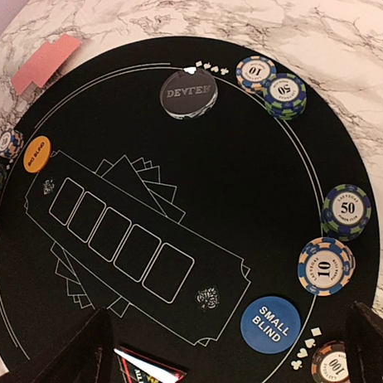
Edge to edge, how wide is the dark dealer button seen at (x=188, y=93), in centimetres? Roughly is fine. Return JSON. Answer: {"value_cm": 6}
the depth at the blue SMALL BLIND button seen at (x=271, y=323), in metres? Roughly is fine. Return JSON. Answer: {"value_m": 0.21}
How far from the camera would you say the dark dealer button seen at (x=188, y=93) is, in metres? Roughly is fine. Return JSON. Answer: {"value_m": 0.28}
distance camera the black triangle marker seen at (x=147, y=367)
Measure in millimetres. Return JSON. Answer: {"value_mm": 211}
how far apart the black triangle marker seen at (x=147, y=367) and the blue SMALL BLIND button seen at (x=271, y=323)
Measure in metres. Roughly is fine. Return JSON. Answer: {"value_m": 0.12}
